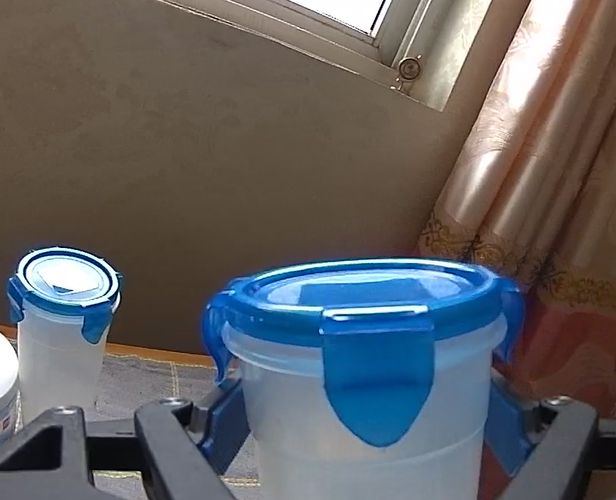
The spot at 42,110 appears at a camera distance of 57.2 centimeters.
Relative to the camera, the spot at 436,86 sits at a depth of 79.8 centimeters.
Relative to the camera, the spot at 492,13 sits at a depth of 72.5 centimeters.
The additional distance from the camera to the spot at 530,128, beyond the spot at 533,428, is 57.6 centimeters.
